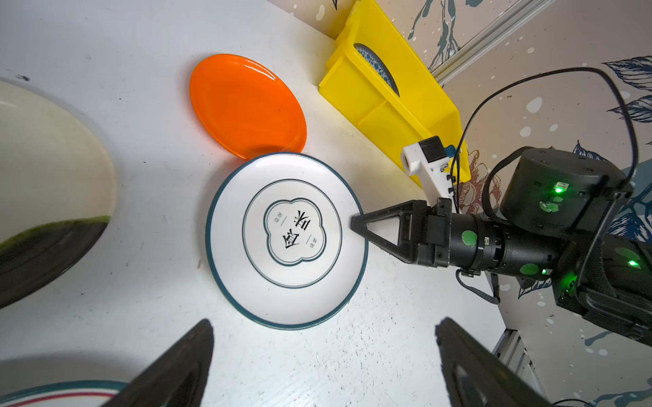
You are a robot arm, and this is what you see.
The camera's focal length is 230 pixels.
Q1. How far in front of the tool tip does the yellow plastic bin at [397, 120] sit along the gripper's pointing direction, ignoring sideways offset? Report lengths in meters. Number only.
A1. 0.368

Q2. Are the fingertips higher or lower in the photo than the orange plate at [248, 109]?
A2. Lower.

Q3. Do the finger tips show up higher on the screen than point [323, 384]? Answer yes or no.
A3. Yes.

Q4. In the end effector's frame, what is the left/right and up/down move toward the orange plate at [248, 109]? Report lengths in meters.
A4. left 0.101 / up 0.050

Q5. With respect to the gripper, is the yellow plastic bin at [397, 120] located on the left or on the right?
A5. right

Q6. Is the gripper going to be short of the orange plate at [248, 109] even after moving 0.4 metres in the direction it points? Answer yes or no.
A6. No.

